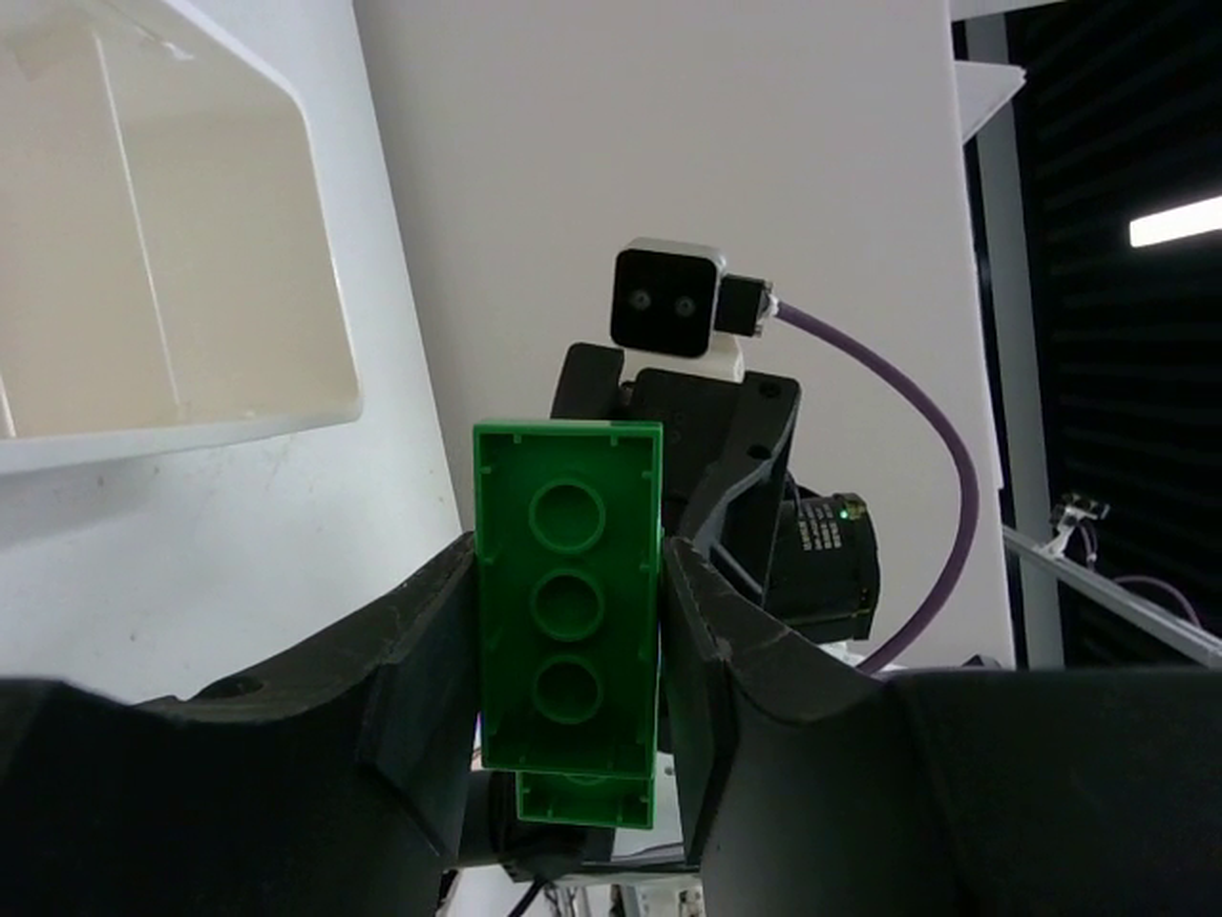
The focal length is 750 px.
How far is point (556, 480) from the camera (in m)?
0.126
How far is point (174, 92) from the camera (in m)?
0.279
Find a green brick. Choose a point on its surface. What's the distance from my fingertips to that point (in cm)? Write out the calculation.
Where the fingertips would meet: pixel (585, 550), depth ~ 14.9 cm
Green brick: pixel (566, 488), depth ~ 12.9 cm
Forward = object depth - fingertip depth = 12.9 - 14.9 = -2.0 cm
Right of the fingertips ~ -0.3 cm
Down from the fingertips ~ -1.3 cm
Straight-line distance = sqrt(forward**2 + right**2 + down**2) = sqrt((-2.0)**2 + (-0.3)**2 + (-1.3)**2) = 2.4 cm
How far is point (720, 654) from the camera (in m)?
0.085
